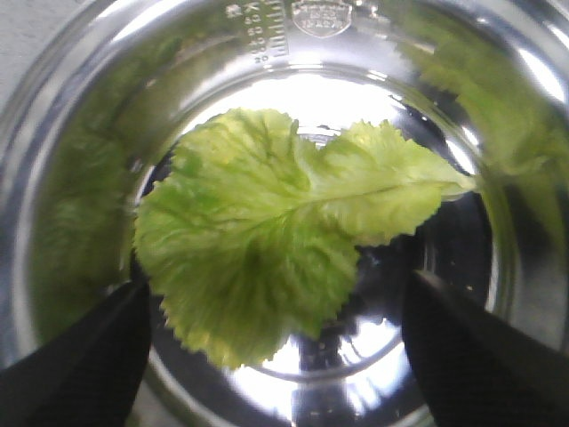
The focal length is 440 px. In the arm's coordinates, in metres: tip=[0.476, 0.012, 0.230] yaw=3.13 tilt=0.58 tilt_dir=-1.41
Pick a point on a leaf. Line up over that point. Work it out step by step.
Leaf: pixel (247, 235)
Going straight down, the gripper lands at: (290, 293)
Error right in the picture ~ -0.022 m
Error up in the picture ~ 0.030 m
Picture right, in the arm's axes = (cos(yaw), sin(yaw)) = (cos(3.13), sin(3.13)) = (-1.000, 0.012)
Picture up, in the arm's axes = (-sin(yaw), cos(yaw)) = (-0.012, -1.000)
Move = error right * picture right + error up * picture up = -0.022 * (-1.000, 0.012) + 0.030 * (-0.012, -1.000) = (0.022, -0.030) m
Target = tip + move = (0.476, 0.012) + (0.022, -0.030) = (0.498, -0.018) m
Distance to move = sqrt(0.022**2 + (-0.030)**2) = 0.037 m
Lined up to begin with (within 0.02 m)? 0.037 >= 0.02, so no
